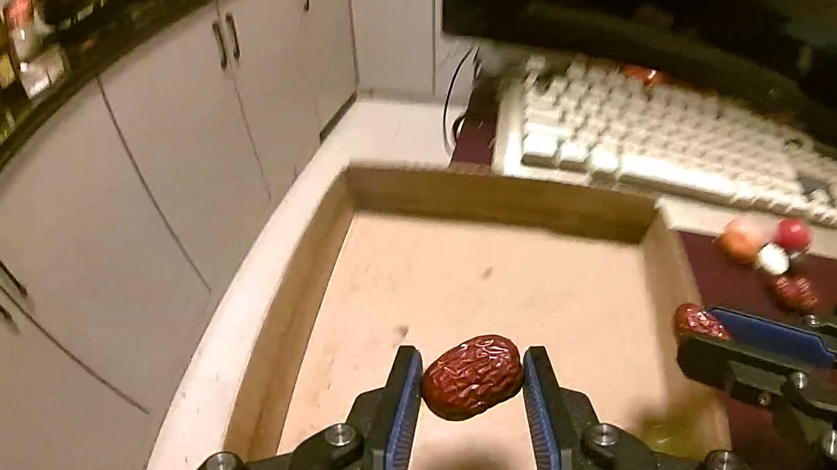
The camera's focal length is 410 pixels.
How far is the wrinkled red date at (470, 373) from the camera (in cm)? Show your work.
Real size ≈ 2.1 cm
Edges: (456, 346), (489, 409)
Apparent size = √((489 − 456)² + (409 − 346)²) = 71 px
Depth = focal length × real size ÷ apparent size = 410 × 2.1 ÷ 71 = 12.1 cm
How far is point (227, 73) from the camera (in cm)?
83.3
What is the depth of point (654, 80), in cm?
35.8
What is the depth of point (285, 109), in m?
1.153
